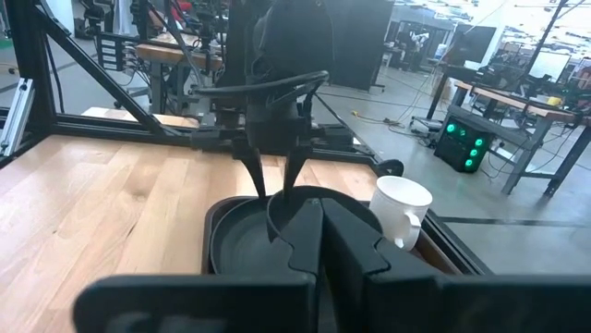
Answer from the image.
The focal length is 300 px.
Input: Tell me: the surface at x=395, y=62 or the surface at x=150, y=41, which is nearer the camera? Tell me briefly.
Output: It looks like the surface at x=150, y=41 is nearer.
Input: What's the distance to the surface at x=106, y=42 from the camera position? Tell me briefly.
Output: Roughly 6.1 feet from the viewpoint.
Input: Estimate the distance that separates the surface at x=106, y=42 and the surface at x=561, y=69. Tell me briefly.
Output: Approximately 14.2 feet.
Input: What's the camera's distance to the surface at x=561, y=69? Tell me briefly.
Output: About 10.6 feet.
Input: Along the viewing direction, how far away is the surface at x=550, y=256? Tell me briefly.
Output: Somewhere near 7.9 feet.
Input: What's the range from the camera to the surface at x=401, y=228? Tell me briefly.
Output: The depth is 1.5 feet.
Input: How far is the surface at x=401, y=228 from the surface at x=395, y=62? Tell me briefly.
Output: Just about 17.9 feet.
